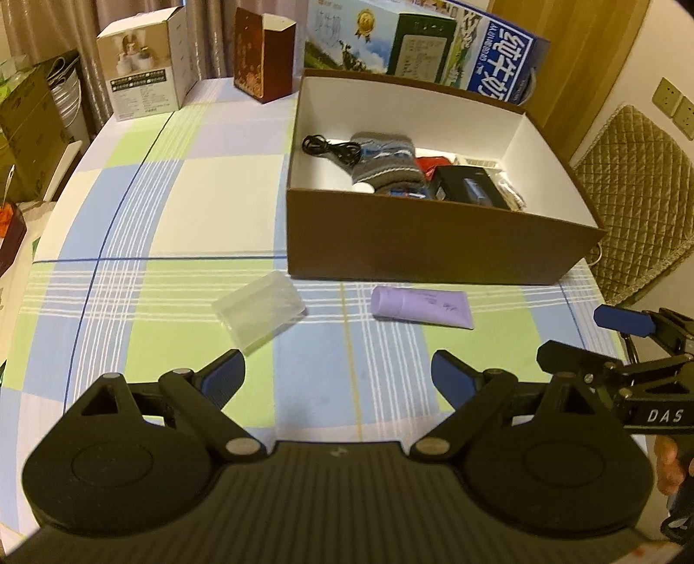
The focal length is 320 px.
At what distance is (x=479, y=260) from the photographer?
0.306 meters

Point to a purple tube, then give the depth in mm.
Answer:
[422,305], 302 mm

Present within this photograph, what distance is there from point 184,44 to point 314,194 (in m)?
0.503

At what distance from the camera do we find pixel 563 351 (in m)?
0.145

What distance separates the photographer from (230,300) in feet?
0.934

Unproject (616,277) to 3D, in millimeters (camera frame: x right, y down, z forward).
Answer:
(735, 6, 619)

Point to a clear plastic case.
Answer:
(259, 311)

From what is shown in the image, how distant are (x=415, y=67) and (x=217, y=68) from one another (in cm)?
114.2

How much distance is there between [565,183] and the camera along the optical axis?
0.329 metres

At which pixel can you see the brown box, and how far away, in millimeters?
(434, 243), 281 millimeters

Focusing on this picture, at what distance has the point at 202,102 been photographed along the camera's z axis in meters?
0.495

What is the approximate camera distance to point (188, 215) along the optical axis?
1.164 feet

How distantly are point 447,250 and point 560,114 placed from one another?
783 millimetres

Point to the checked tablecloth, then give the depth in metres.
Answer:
(182, 195), 0.370 metres

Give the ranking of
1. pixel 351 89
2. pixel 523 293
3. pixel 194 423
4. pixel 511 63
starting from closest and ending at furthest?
pixel 194 423 < pixel 523 293 < pixel 351 89 < pixel 511 63

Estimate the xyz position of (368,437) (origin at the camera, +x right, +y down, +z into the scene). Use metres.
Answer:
(0.025, 0.137, 0.249)

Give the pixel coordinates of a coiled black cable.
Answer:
(330, 150)

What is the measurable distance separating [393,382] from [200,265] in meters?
0.228

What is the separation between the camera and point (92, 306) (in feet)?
0.906

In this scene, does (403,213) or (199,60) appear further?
(199,60)

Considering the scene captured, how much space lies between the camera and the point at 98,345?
255mm

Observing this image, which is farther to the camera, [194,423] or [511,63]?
[511,63]
